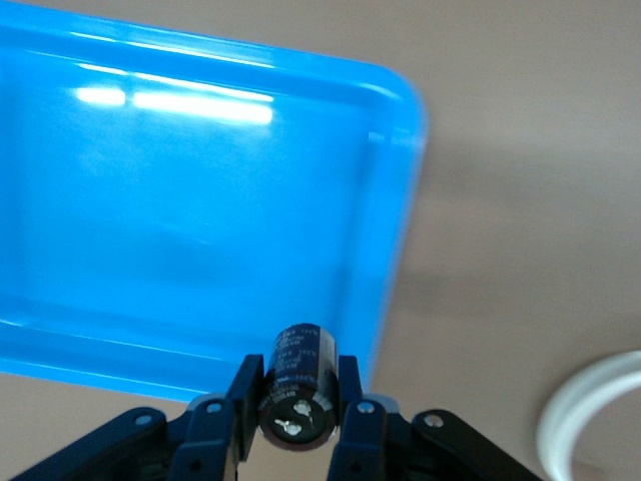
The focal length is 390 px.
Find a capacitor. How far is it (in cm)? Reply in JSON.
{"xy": [299, 357], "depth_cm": 14.9}
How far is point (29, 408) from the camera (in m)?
0.34
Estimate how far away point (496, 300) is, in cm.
30.6
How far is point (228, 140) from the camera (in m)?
0.28
